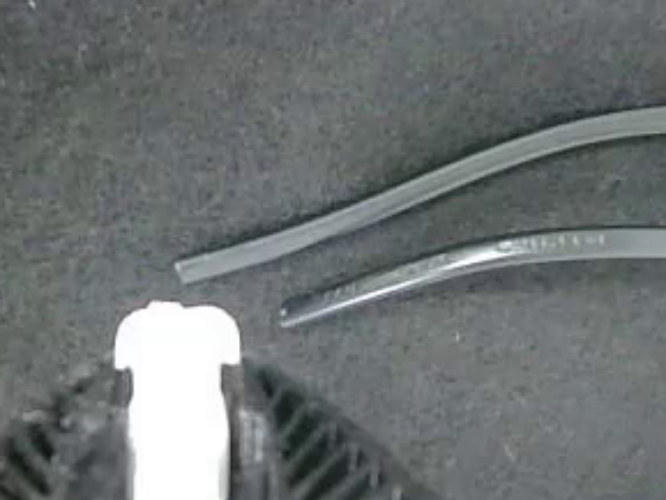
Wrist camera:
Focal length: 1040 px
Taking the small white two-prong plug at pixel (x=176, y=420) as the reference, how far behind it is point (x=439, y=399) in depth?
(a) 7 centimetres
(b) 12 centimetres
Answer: a
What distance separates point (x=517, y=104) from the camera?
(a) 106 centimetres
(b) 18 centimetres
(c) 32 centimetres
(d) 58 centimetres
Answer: b
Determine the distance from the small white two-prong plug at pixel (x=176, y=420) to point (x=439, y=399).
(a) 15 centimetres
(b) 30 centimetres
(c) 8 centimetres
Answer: c
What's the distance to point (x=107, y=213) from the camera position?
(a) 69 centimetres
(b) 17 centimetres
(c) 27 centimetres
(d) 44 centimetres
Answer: b
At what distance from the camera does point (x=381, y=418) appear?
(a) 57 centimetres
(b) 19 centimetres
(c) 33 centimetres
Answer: b
